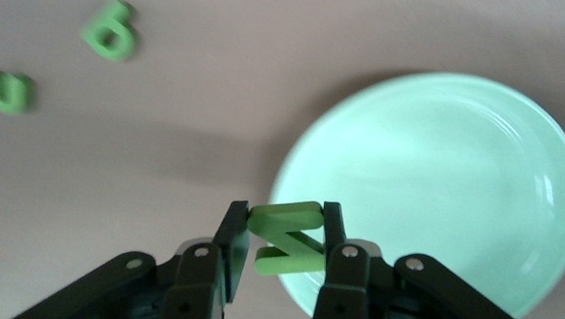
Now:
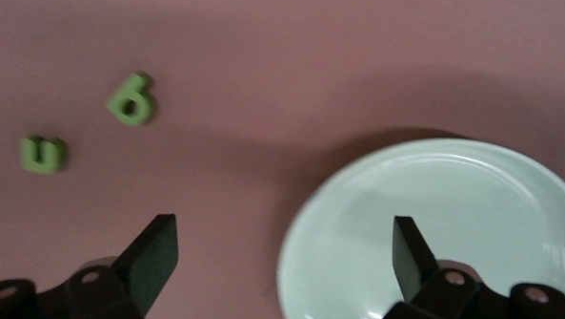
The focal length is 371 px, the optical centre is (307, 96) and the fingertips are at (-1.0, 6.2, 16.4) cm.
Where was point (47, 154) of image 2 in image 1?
[12, 92]
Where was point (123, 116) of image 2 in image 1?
[101, 49]
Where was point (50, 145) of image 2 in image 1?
[17, 82]
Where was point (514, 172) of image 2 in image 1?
[506, 114]
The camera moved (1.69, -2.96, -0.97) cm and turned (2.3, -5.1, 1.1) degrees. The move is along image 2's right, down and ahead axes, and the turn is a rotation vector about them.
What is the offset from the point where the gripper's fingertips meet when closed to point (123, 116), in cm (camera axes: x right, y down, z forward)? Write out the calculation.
Match in image 1: (101, 49)
Lens distortion: small
Corrected for the turn = (101, 49) rotated by (-2.3, 5.1, -1.1) degrees = (142, 69)
Disparity in y = 69 - 116 = -47 px
Pixels from centre = 69 - 96 = -27 px
Depth = (focal length * move down - pixels from centre * move ahead) / disparity = (371 * (-2.96) - (-27) * (-0.97)) / (-47) = (-1098.16 - 26.19) / (-47) = -1124.35 / (-47) = 23.9 cm
Right of the camera: about -12.0 cm
Down from the camera: about 1.3 cm
Offset = (right, down, depth) - fingertips = (-12.0, 1.3, 23.9) - (-1.0, 6.2, 16.4) = (-11.0, -4.9, 7.5) cm
Between the fingers? no
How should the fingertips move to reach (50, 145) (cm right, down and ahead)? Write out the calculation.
Match in image 1: (17, 82)
Lens distortion: small
Corrected for the turn = (17, 82) rotated by (-2.3, 5.1, -1.1) degrees = (67, 102)
Disparity in y = 102 - 145 = -43 px
Pixels from centre = 102 - 96 = 6 px
Depth = (focal length * move down - pixels from centre * move ahead) / disparity = (371 * (-2.96) - 6 * (-0.97)) / (-43) = (-1098.16 - (-5.82)) / (-43) = -1092.34 / (-43) = 25.4 cm
Right of the camera: about -17.9 cm
Down from the camera: about 3.4 cm
Offset = (right, down, depth) - fingertips = (-17.9, 3.4, 25.4) - (-1.0, 6.2, 16.4) = (-16.9, -2.8, 9.0) cm
Between the fingers? no
